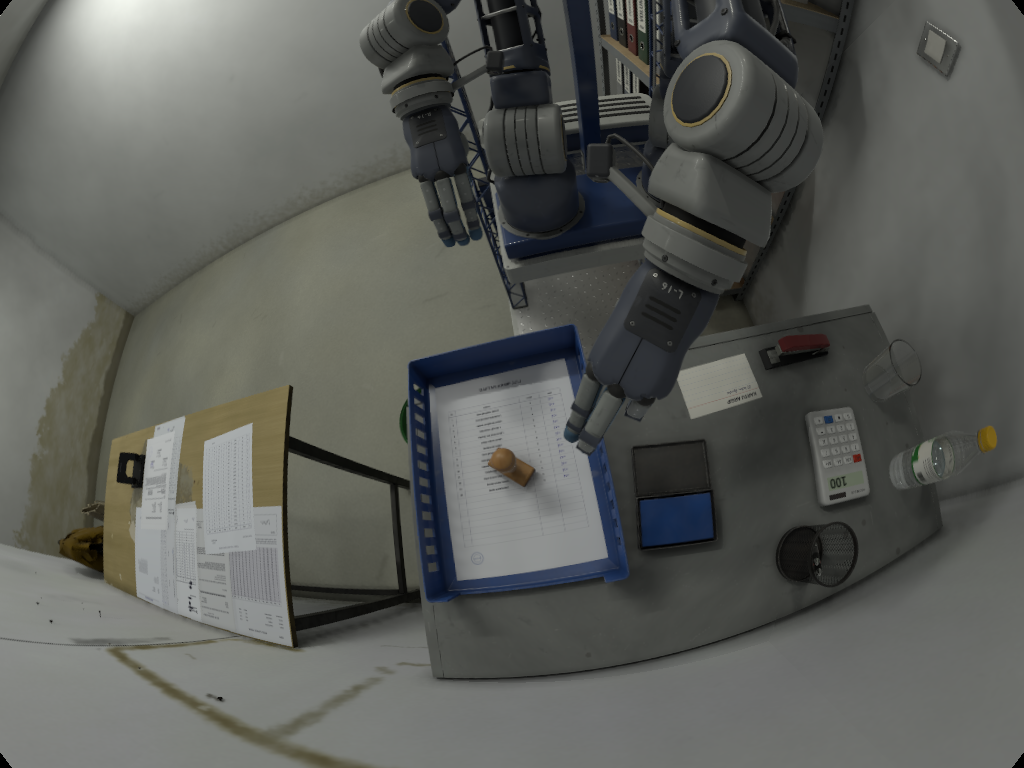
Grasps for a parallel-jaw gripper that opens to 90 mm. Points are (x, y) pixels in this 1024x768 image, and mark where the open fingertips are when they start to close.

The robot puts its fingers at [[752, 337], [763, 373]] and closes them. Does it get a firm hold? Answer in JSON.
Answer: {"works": false, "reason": "misses"}

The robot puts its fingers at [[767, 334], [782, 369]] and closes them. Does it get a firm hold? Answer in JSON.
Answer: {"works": false, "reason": "off_balance"}

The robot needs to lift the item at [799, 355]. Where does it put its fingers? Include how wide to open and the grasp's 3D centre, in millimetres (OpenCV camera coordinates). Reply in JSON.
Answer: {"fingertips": [[792, 331], [805, 365]], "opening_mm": 61, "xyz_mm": [453, -56, 480]}

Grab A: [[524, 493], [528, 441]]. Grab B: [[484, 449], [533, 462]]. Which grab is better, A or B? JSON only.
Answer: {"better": "B", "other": "slips"}

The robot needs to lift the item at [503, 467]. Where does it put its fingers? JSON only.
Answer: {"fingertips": [[494, 478], [519, 448]]}

